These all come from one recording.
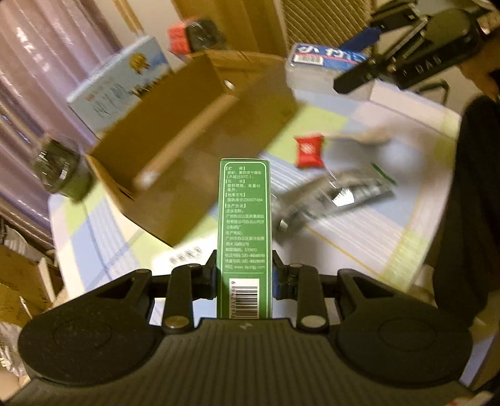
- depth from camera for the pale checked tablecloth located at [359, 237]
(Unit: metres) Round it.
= 0.27
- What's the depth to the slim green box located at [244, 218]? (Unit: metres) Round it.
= 0.12
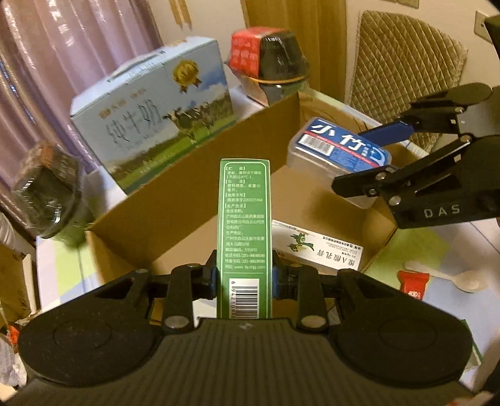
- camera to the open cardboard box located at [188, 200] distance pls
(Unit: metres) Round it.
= 0.29
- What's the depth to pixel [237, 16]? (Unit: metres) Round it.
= 0.45
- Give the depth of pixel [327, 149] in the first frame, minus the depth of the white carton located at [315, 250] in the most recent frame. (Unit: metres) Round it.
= 0.09
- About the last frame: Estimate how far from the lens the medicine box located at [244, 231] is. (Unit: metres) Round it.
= 0.12
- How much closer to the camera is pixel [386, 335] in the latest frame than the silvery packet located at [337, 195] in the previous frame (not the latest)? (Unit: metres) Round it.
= 0.22
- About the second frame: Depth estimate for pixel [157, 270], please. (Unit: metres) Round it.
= 0.31
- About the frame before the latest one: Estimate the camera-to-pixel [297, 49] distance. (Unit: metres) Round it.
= 0.19
